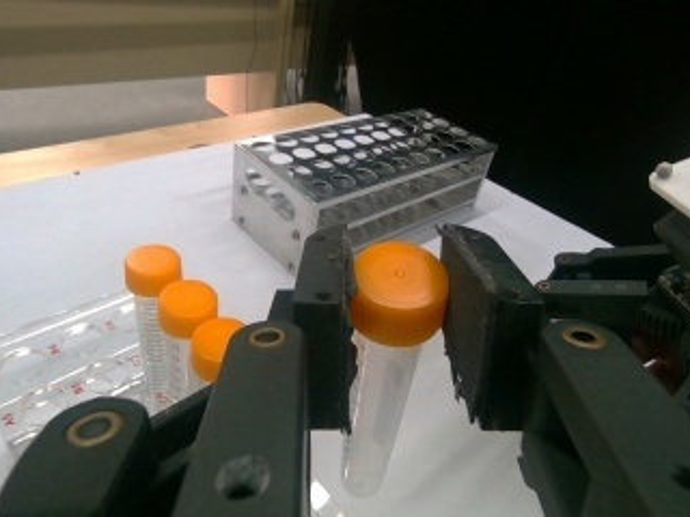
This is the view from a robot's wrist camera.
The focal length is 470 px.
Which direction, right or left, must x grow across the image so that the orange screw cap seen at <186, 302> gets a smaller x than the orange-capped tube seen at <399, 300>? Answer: right
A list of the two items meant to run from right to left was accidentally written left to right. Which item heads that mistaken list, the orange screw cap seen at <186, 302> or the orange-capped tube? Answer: the orange screw cap
